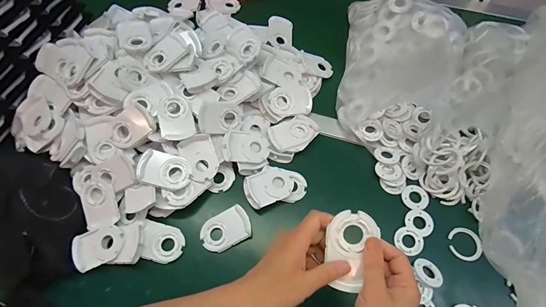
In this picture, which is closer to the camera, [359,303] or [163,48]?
[359,303]

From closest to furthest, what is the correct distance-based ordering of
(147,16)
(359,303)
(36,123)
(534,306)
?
1. (359,303)
2. (534,306)
3. (36,123)
4. (147,16)

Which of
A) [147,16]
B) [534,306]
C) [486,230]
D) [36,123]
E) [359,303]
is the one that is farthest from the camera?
[147,16]

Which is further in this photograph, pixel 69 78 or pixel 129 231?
pixel 69 78

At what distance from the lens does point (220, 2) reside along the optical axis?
2.474 ft

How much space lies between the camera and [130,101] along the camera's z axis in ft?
1.692

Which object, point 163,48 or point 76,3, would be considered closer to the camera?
point 163,48

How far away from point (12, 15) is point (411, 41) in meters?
0.718

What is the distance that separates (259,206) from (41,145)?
15.94 inches

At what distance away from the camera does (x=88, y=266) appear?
0.470m

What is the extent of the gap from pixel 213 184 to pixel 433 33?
0.503 metres

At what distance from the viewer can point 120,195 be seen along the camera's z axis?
515mm

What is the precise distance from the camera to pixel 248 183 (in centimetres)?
51.3

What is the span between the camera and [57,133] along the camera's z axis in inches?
20.64

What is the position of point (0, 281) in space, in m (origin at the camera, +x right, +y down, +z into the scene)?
(-0.417, 0.197, 0.467)

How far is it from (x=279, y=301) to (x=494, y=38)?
2.196 ft

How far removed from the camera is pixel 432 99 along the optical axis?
50.8cm

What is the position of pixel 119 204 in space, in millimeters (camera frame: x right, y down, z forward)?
(-261, 86, 517)

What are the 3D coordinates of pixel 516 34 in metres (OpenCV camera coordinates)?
(0.479, -0.234, 0.599)

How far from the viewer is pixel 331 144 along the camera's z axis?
57.4 centimetres

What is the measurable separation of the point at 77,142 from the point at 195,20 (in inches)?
16.34

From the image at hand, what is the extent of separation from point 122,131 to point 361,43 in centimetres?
49.0

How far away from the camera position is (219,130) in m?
0.549
